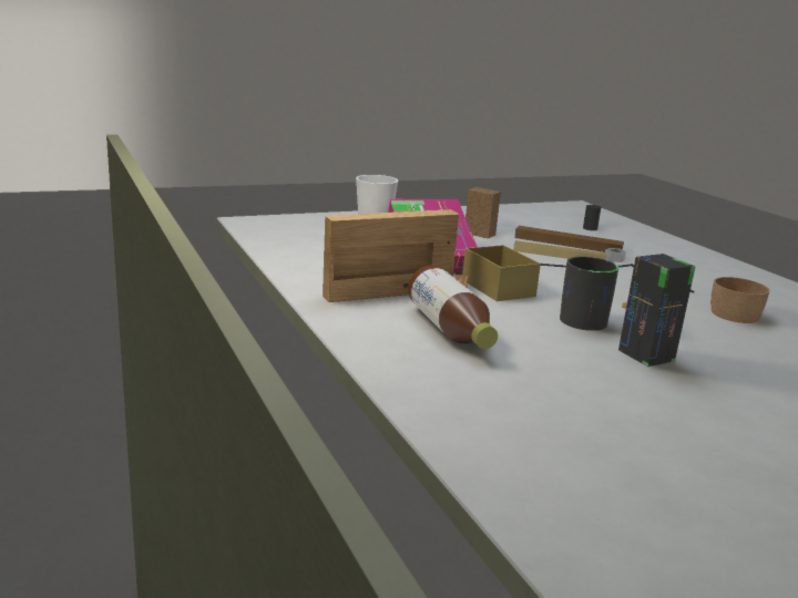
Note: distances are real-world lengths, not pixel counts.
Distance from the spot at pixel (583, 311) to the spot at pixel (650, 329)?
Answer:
approx. 12.1cm
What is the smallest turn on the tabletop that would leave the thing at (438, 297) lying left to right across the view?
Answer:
approx. 70°
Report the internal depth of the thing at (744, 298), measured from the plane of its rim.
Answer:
approx. 4.5cm
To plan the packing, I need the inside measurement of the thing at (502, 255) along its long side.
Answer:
approx. 9.7cm
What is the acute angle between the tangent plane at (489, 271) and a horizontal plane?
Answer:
approx. 90°
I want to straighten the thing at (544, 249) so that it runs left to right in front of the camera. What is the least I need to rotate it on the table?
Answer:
approx. 16°
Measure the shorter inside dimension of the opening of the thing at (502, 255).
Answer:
approx. 7.1cm
